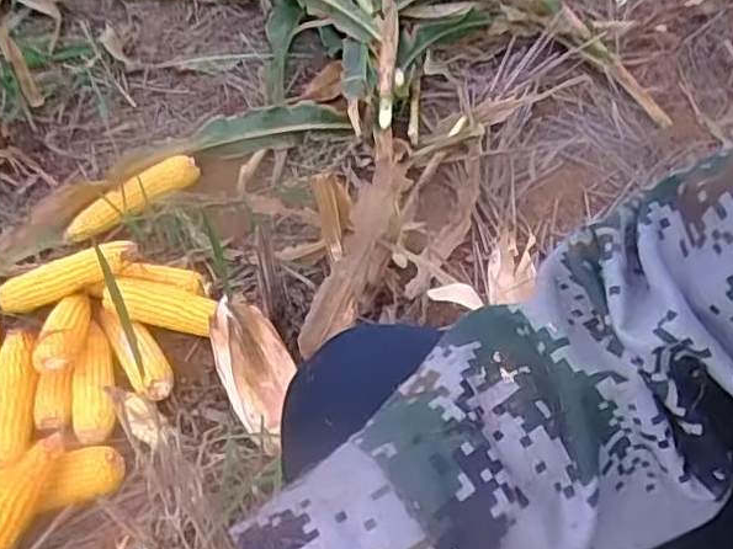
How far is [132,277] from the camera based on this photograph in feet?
3.478

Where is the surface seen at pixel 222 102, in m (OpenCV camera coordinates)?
(-0.279, -0.334, 1.411)

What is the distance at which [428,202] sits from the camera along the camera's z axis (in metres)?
1.148

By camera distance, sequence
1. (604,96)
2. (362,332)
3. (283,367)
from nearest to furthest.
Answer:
(362,332) → (283,367) → (604,96)

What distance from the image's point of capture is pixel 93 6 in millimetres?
1869

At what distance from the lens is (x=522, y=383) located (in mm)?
327

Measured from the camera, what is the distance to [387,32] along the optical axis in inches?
52.41

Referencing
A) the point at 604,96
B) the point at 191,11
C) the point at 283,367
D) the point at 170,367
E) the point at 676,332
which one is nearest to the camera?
the point at 676,332

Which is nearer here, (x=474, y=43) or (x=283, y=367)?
(x=283, y=367)

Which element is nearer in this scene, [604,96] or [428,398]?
[428,398]

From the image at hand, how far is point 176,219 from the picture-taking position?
45.82 inches

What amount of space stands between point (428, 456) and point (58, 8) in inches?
73.29

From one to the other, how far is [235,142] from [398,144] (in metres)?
0.283

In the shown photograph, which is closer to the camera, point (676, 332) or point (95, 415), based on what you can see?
point (676, 332)

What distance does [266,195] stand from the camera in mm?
1197

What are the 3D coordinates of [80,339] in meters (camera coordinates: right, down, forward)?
(-0.372, 0.084, 0.963)

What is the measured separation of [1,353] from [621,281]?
909mm

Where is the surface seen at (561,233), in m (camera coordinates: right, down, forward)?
(0.301, -0.064, 1.102)

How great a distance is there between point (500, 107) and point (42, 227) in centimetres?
78.9

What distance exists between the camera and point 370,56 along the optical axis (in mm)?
1306

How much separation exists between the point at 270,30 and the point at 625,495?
130.5cm

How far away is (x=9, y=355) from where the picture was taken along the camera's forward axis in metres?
0.989

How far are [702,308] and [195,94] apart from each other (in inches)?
50.93
